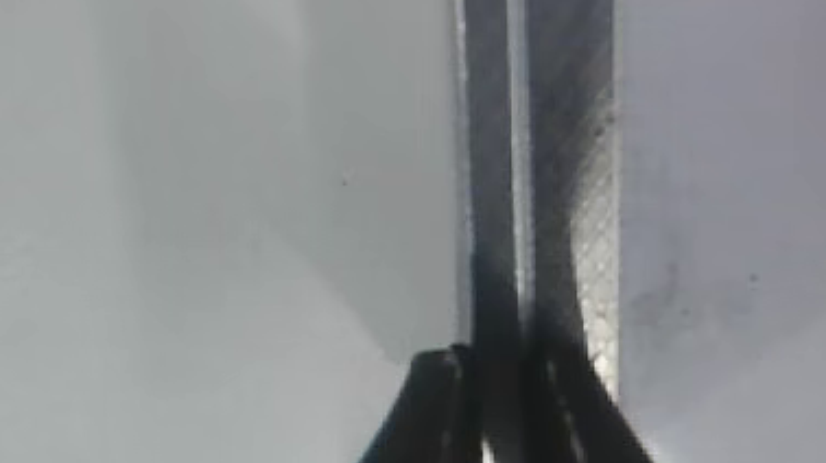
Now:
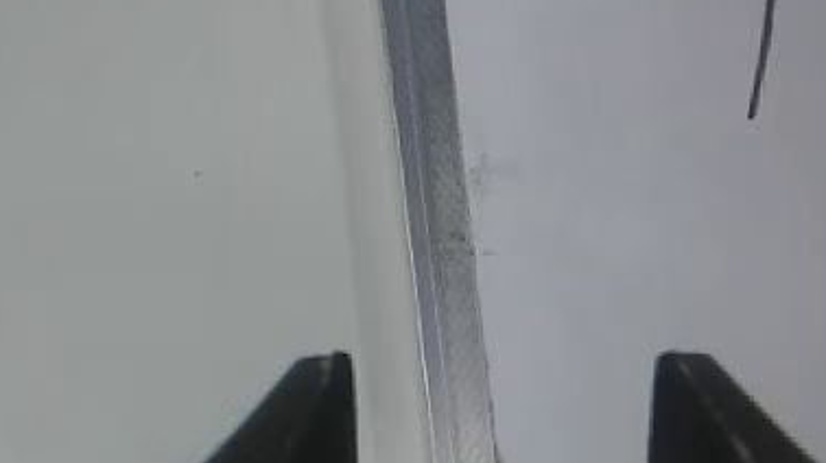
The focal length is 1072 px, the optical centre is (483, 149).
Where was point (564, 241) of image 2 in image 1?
[822, 395]
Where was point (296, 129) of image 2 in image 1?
[240, 153]
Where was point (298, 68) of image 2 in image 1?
[246, 9]
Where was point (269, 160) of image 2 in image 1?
[177, 219]
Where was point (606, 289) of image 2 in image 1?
out of view
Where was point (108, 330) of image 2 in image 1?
out of view
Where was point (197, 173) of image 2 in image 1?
[3, 243]
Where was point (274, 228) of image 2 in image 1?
[189, 360]
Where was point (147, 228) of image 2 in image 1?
out of view
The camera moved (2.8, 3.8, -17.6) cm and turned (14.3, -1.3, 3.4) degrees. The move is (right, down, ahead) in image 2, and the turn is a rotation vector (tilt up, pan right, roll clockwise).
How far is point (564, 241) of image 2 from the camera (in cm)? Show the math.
In image 1: (822, 395)
Lens distortion: small
Without the rotation = (822, 395) rotated by (-14.3, 1.3, -3.4) degrees = (906, 679)
Shift in y = 679 - 241 = 438 px
Pixels from centre = 679 - 149 = 530 px
Depth = (focal length * move down - pixels from centre * move ahead) / shift = (1072 * 3.8 - 530 * (-17.6)) / 438 = (4073.6 - (-9328)) / 438 = 13401.6 / 438 = 30.6 cm
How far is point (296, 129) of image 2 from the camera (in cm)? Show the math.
In image 1: (240, 153)
Lens distortion: small
Without the rotation = (240, 153) rotated by (-14.3, 1.3, -3.4) degrees = (266, 440)
Shift in y = 440 - 129 = 311 px
Pixels from centre = 440 - 149 = 291 px
Depth = (focal length * move down - pixels from centre * move ahead) / shift = (1072 * 3.8 - 291 * (-17.6)) / 311 = (4073.6 - (-5121.6)) / 311 = 9195.2 / 311 = 29.6 cm
